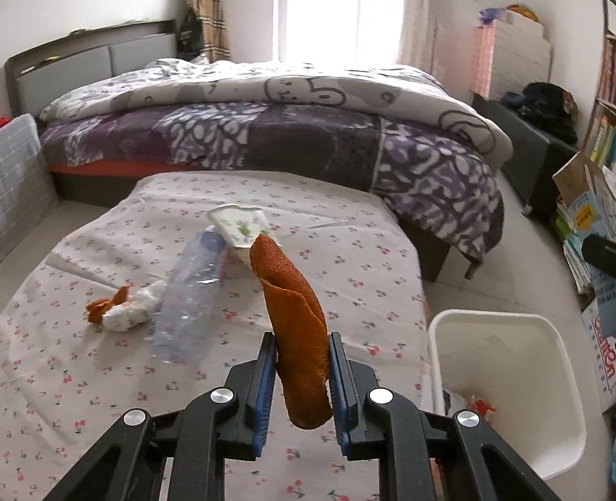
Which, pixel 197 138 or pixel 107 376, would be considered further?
pixel 197 138

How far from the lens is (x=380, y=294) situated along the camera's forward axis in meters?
0.328

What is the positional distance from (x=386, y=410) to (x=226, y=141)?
631 mm

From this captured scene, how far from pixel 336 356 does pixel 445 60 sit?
2.584 meters

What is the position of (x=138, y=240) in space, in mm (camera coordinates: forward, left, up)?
(389, 262, 19)

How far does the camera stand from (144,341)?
267 mm

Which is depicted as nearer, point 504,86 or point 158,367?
point 158,367

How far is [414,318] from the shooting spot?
29.5 centimetres

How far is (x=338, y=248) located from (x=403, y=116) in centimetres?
40.7

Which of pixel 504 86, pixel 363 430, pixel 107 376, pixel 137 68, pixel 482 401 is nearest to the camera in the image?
pixel 363 430

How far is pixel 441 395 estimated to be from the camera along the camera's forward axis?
233 millimetres

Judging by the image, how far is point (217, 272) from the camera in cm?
30.2

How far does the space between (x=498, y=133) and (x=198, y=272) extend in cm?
69.2

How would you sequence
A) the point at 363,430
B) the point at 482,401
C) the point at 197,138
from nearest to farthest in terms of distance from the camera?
the point at 363,430 → the point at 482,401 → the point at 197,138

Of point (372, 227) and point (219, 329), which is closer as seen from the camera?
point (219, 329)

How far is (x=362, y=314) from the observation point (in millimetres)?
304

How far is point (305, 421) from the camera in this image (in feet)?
0.326

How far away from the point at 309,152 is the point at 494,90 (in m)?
1.780

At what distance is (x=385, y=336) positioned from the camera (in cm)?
28.4

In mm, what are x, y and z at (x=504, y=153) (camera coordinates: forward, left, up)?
(553, -476, 245)

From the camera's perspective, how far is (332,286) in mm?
337

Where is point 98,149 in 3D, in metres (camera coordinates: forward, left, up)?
(0.732, 0.698, 0.357)

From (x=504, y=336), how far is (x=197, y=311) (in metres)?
0.400
